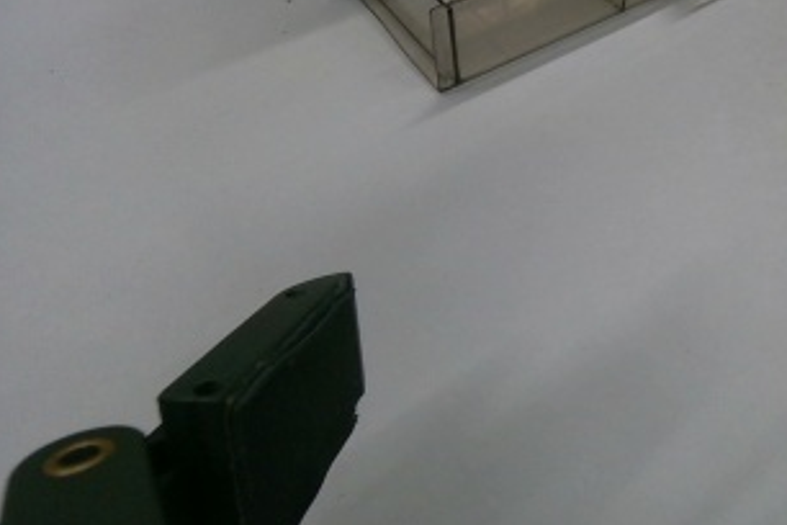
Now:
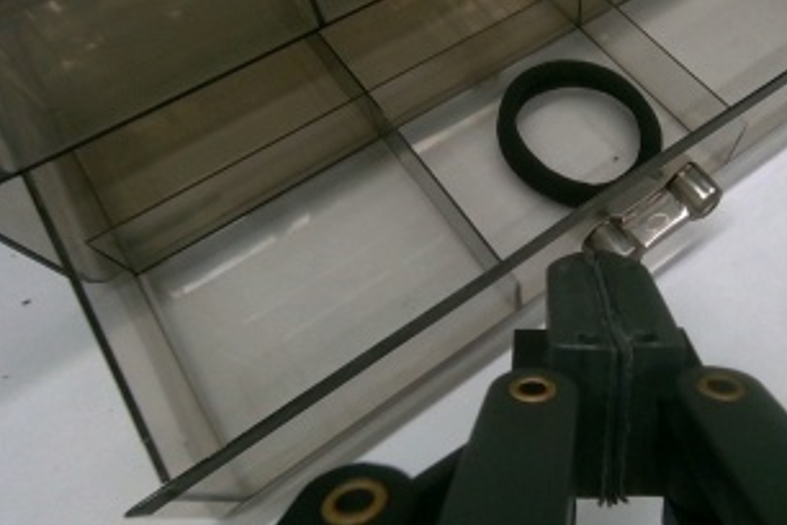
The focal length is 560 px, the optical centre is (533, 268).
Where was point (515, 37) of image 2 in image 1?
out of view
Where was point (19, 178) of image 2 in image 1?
out of view
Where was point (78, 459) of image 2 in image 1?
[337, 72]
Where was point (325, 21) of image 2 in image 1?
out of view
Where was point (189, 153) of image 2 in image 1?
out of view
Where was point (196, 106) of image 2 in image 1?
out of view
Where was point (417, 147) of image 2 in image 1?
out of view
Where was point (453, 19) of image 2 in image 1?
out of view
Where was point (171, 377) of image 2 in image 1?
[392, 38]
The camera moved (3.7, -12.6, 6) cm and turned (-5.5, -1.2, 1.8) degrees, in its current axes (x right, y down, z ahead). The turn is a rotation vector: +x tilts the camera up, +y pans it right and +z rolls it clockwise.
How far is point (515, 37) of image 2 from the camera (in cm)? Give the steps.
Match in image 1: out of view, so can't triangulate
Estimated depth ≈ 17.0 cm
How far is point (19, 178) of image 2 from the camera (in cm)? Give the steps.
Match in image 1: out of view, so can't triangulate
Estimated depth ≈ 11.3 cm
